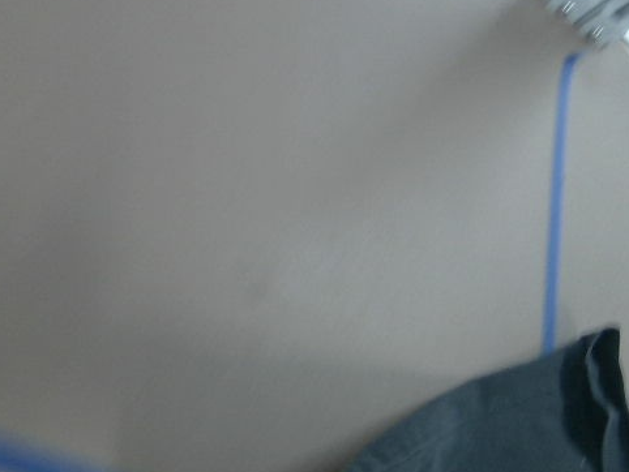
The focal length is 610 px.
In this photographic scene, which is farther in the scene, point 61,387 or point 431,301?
point 431,301

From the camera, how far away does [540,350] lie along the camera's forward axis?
33.8 cm

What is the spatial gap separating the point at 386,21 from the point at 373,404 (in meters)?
0.224

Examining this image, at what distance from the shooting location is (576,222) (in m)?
0.396

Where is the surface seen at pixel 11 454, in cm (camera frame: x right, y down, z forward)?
(-10.0, 7.2, 19.5)

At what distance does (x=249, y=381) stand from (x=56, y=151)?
12.1 cm

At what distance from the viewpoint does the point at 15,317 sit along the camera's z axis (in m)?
0.209

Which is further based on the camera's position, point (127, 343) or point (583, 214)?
point (583, 214)

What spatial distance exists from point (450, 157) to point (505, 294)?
8.3cm

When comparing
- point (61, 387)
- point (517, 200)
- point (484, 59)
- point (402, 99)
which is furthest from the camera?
point (484, 59)

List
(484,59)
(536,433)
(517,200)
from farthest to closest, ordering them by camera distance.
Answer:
(484,59) → (517,200) → (536,433)

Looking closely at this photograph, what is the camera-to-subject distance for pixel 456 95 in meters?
0.375

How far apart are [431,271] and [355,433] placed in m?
0.096

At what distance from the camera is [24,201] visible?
0.224 meters

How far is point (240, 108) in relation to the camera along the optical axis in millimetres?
290

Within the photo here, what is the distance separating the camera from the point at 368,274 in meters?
0.296

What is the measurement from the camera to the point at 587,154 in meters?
0.428

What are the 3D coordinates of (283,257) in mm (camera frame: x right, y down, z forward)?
(-14, 10, 275)

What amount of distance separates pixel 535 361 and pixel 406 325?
0.277 ft

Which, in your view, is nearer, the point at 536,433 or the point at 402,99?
the point at 536,433

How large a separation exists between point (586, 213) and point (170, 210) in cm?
28.2

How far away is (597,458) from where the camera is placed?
323 millimetres

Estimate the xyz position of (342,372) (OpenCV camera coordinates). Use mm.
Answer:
(12, 61, 270)
